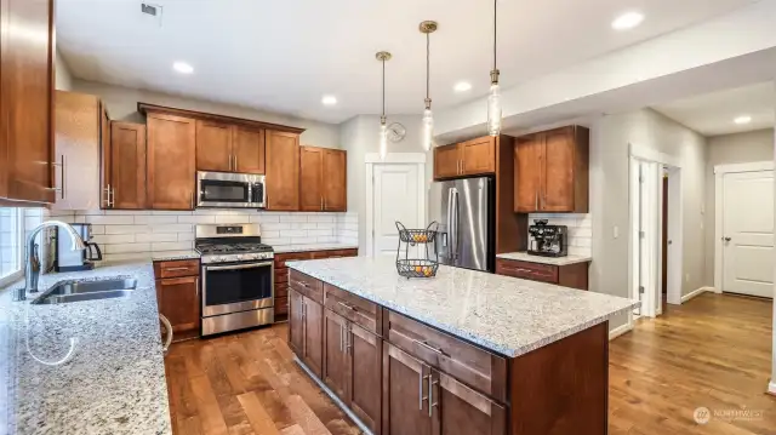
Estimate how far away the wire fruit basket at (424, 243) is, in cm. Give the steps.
Edge pixels: (431, 221), (431, 277)
Actual size: about 36.8 cm
Apparent size = 277 - 221 = 56 px
Focal length: about 360 px
Distance from the camera = focal length * actual size / apparent size = 360 * 36.8 / 56 = 236.6 cm
